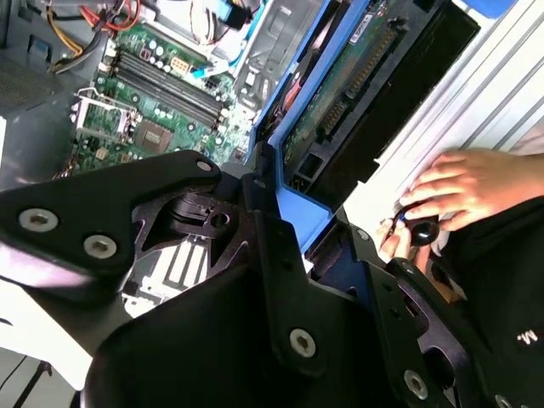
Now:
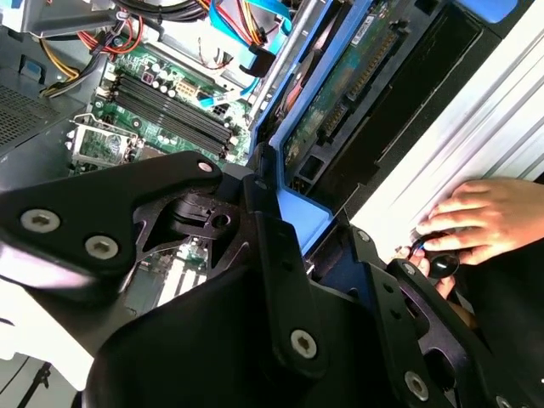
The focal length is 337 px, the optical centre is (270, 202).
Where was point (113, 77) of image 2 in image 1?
[113, 53]
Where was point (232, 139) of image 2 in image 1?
[223, 112]
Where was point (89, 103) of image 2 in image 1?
[92, 79]
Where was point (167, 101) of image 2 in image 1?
[163, 76]
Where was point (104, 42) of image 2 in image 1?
[105, 19]
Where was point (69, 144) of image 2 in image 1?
[73, 116]
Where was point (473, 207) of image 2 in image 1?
[451, 176]
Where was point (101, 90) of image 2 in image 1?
[103, 66]
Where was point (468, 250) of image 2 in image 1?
[447, 216]
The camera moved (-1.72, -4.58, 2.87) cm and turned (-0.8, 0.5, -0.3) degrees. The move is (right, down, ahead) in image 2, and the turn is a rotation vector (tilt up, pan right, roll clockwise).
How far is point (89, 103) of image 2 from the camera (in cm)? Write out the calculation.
Match in image 1: (92, 79)
Lens distortion: small
With the camera's turn undone = (92, 79) rotated by (0.8, -0.5, 0.3) degrees = (88, 72)
Shift in y = 72 - 103 = -31 px
Pixels from centre = 72 - 202 = -130 px
Depth = (focal length · move down - pixels from centre · move ahead) / shift = (337 · (-4.58) - (-130) · 2.87) / (-31) = (-1543.46 - (-373.1)) / (-31) = -1170.36 / (-31) = 37.8 cm
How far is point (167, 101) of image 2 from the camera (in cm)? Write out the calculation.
Match in image 1: (163, 76)
Lens distortion: small
With the camera's turn undone = (163, 76) rotated by (0.8, -0.5, 0.3) degrees = (160, 70)
Shift in y = 70 - 101 = -31 px
Pixels from centre = 70 - 202 = -132 px
Depth = (focal length · move down - pixels from centre · move ahead) / shift = (337 · (-4.58) - (-132) · 2.87) / (-31) = (-1543.46 - (-378.84)) / (-31) = -1164.62 / (-31) = 37.6 cm
